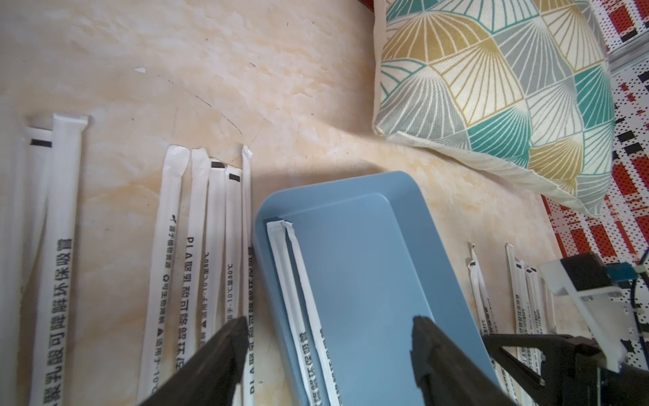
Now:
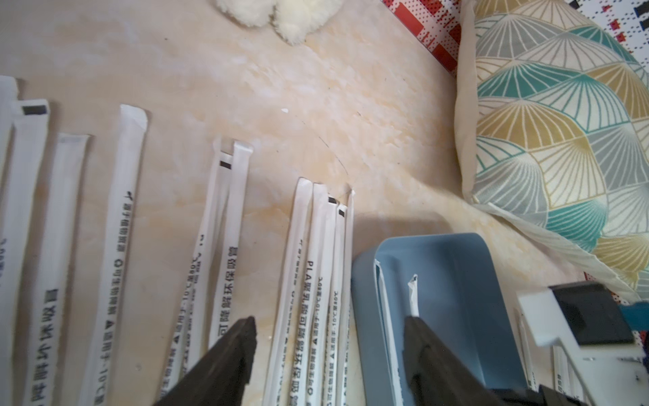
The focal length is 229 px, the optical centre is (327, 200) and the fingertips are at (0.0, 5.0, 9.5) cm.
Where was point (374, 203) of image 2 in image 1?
[281, 161]
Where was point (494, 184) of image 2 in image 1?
[396, 108]
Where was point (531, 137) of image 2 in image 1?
[432, 48]
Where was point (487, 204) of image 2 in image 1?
[398, 133]
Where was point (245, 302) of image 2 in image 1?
[98, 301]
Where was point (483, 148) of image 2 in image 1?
[386, 73]
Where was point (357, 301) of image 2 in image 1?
[260, 269]
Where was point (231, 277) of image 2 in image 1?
[63, 275]
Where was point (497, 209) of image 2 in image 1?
[413, 139]
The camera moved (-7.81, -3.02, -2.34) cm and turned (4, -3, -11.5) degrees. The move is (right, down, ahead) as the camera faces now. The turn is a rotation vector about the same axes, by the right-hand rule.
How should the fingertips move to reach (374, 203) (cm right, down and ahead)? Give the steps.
In image 1: (281, 161)
Lens distortion: small
Without the rotation = (281, 161) rotated by (-4, 3, 11.5) degrees = (301, 170)
Disparity in x = 301 − 374 = -73 px
Pixels from centre = 301 − 327 = -26 px
Depth = (focal length × move right − pixels from centre × move ahead) / disparity = (229 × (-7.81) − (-26) × (-2.34)) / (-73) = (-1788.49 − 60.84) / (-73) = -1849.33 / (-73) = 25.3 cm
Right of the camera = (x − centre x) × depth / focal length = (374 − 327) × 25.3 / 229 = 5.2 cm
Down from the camera = (y − centre y) × depth / focal length = (203 − 200) × 25.3 / 229 = 0.3 cm
From the fingertips = (right, down, depth) − fingertips = (5.2, 0.3, 25.3) − (0.0, 5.0, 9.5) = (5.2, -4.7, 15.8) cm
Between the fingers? no
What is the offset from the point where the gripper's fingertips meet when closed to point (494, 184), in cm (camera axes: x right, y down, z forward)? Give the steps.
In image 1: (396, 108)
Lens distortion: small
Without the rotation = (396, 108) rotated by (-4, 3, 11.5) degrees = (423, 141)
Disparity in x = 423 − 494 = -71 px
Pixels from centre = 423 − 327 = 96 px
Depth = (focal length × move right − pixels from centre × move ahead) / disparity = (229 × (-7.81) − 96 × (-2.34)) / (-71) = (-1788.49 − (-224.64)) / (-71) = -1563.85 / (-71) = 22.0 cm
Right of the camera = (x − centre x) × depth / focal length = (494 − 327) × 22.0 / 229 = 16.0 cm
Down from the camera = (y − centre y) × depth / focal length = (184 − 200) × 22.0 / 229 = -1.5 cm
From the fingertips = (right, down, depth) − fingertips = (16.0, -1.5, 22.0) − (0.0, 5.0, 9.5) = (16.0, -6.5, 12.5) cm
Between the fingers? no
